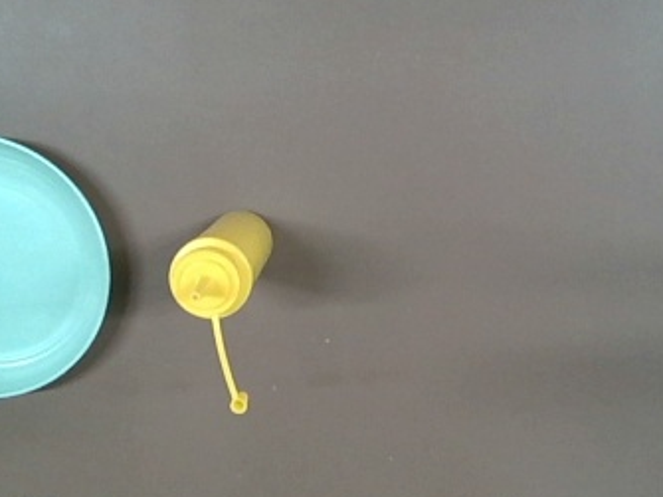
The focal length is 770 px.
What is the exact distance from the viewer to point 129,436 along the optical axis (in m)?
0.61

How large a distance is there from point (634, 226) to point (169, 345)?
36.1 centimetres

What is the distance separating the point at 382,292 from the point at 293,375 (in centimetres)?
9.5

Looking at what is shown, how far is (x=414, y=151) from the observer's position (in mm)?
556

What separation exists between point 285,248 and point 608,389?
270mm

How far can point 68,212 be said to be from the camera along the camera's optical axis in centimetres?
56.6

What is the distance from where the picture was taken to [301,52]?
54.6 centimetres

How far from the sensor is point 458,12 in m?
0.54

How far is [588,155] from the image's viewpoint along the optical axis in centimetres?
55.3

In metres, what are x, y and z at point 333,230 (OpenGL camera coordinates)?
(0.002, 0.013, -0.568)

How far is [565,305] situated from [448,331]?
0.09 metres

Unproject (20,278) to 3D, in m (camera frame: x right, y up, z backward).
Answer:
(-0.235, -0.022, -0.580)

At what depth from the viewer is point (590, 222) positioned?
0.56 m

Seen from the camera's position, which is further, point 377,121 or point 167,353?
point 167,353

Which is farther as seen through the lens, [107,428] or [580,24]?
[107,428]

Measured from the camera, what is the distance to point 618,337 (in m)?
0.58

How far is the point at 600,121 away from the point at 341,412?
0.955ft

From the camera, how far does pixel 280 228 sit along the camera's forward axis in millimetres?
570

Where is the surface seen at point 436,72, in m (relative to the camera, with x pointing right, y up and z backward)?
(0.075, 0.126, -0.545)

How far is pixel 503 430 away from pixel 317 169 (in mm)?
248
